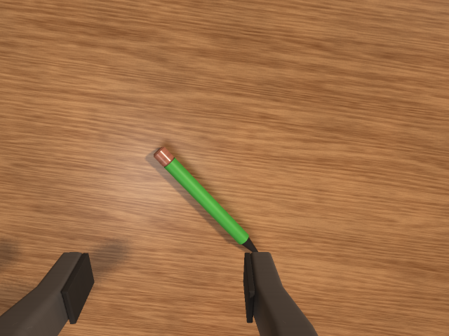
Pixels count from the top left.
The pen at pixel (203,197) has a depth from the camera of twenty-two centimetres.
The point at (352,197) has a depth from the camera of twenty-three centimetres.
The point at (154,168) has a depth from the camera of twenty-two centimetres.
The point at (314,112) has a depth from the camera of twenty-one centimetres.
The point at (351,271) has a depth from the camera of twenty-five centimetres.
